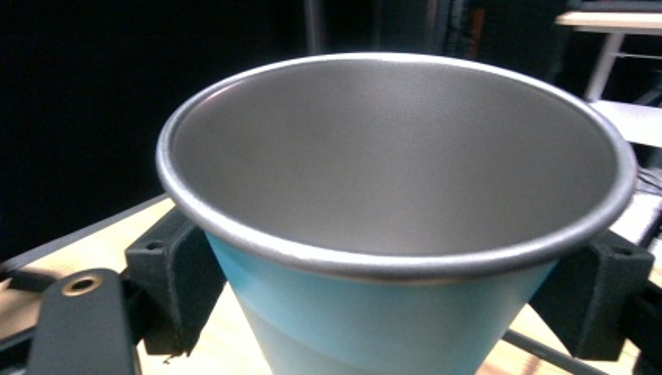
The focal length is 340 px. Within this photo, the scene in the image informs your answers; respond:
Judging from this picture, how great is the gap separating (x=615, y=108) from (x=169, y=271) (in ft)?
6.072

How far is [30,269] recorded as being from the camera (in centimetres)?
40.6

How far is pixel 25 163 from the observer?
430 mm

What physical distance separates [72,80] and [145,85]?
0.092 m

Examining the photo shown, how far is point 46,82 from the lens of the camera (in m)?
0.423

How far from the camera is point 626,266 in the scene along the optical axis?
2.55 inches

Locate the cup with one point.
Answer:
(394, 235)

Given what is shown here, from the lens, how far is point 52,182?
0.457m

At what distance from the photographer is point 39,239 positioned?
0.464m

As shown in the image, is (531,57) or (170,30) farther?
(531,57)

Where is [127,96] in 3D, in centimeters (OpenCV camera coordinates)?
(-29.9, -13.4, 49.6)

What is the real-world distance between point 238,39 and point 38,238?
17.03 inches

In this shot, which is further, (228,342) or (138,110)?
(138,110)

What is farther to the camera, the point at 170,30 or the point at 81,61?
the point at 170,30

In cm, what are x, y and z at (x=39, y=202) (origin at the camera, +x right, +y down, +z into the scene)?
(-39.1, 2.0, 45.3)

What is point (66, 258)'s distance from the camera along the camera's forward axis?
41.8cm

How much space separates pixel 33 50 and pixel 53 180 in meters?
0.165

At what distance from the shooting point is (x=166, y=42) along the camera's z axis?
1.688 ft
